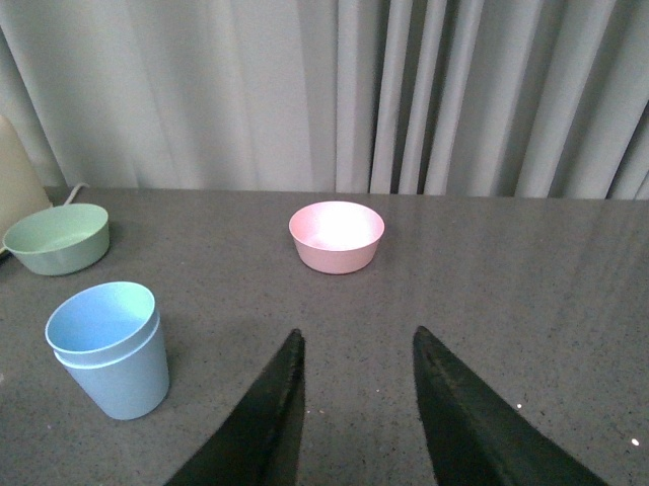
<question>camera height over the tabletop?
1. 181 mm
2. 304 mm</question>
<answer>2. 304 mm</answer>
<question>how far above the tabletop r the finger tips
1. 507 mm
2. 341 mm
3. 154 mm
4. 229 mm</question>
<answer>4. 229 mm</answer>
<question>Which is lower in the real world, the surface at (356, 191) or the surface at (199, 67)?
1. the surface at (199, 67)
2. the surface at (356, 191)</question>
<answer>2. the surface at (356, 191)</answer>
